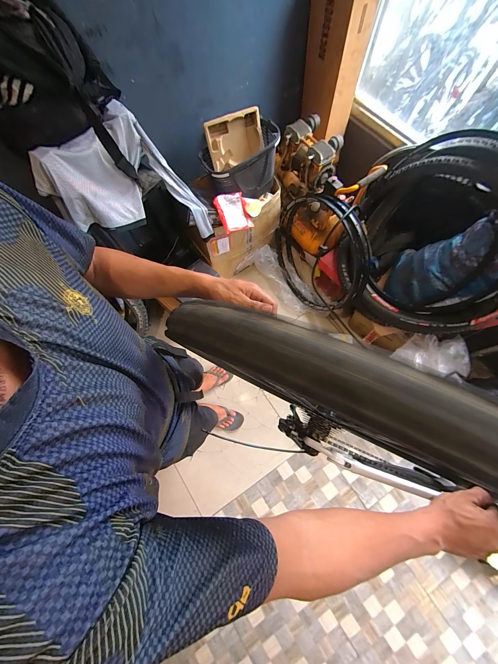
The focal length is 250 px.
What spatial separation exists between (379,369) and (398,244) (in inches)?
53.89

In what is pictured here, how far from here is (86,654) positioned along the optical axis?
13.7 cm

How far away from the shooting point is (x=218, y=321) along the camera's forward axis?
0.261 metres

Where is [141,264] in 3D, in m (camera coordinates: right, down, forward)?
(-0.193, -0.119, 0.454)

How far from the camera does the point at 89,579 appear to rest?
0.500 feet

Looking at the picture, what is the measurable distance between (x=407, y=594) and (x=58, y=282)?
176.9 cm

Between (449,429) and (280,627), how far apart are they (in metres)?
1.564

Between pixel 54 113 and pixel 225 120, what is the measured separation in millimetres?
602

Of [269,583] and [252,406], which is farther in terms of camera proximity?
[252,406]

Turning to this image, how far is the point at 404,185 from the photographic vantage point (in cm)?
111.9

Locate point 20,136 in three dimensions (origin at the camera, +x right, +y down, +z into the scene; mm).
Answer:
(-641, -545, 716)

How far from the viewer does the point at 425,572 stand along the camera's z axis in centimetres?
113.4

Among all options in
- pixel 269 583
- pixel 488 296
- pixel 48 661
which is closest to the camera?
pixel 48 661

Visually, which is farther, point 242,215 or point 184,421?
point 242,215

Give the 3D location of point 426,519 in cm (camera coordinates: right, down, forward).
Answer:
(26.8, 28.5, 37.7)

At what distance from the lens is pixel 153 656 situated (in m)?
0.161

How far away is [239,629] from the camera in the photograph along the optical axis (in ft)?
3.638

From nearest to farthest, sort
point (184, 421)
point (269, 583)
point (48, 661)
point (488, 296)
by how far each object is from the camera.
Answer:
point (48, 661), point (269, 583), point (184, 421), point (488, 296)

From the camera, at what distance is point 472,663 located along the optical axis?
3.417ft

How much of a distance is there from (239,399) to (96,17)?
1493 mm

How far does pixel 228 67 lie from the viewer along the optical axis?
105.8 centimetres

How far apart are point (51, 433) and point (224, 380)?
4.155 ft

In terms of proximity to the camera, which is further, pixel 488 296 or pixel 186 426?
pixel 488 296
